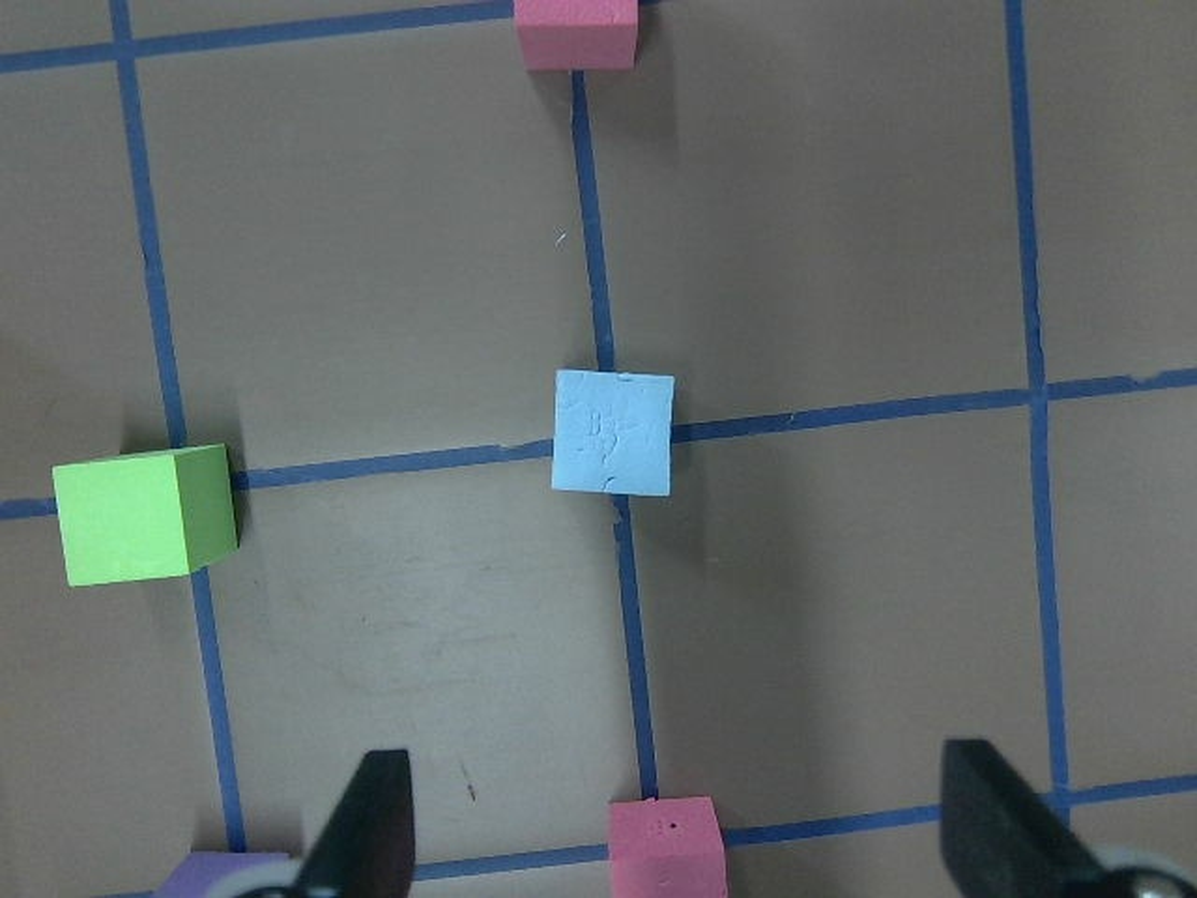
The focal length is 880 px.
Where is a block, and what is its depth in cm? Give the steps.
Position in the image: (612, 416)
Edge pixels: (609, 493), (615, 375)
Span in pixels = sqrt((615 - 609)^2 + (493 - 375)^2) = 118 px
Actual span: about 6.0 cm
Distance = focal length * actual span / span in pixels = 880 * 6.0 / 118 = 44.7 cm
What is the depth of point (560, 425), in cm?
44.1
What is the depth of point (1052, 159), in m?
0.479
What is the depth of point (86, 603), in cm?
50.6
